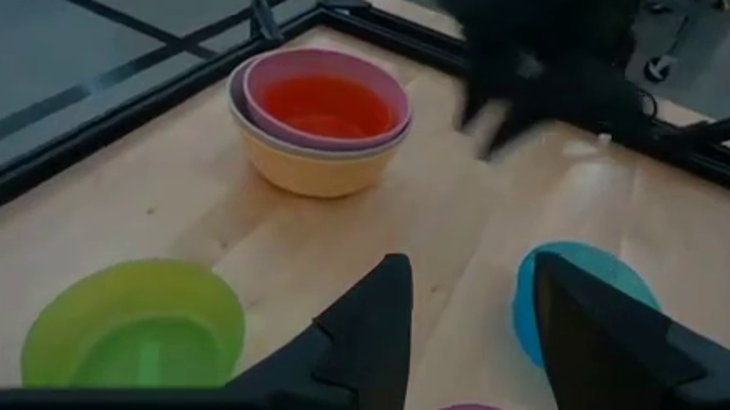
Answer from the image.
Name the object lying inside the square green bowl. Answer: The green bowl is round, not square, and looks empty.
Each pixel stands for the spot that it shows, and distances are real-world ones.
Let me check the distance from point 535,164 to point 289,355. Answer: 56.7 cm
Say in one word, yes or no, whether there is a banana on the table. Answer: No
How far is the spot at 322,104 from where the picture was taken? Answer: 55.0 cm
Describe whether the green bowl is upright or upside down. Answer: The green bowl is upright, with its open side facing up.
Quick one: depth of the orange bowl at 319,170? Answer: 46.8 cm
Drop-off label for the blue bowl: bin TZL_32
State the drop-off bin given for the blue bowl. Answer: Bin TZL_32
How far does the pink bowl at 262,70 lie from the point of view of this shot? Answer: 50.3 cm
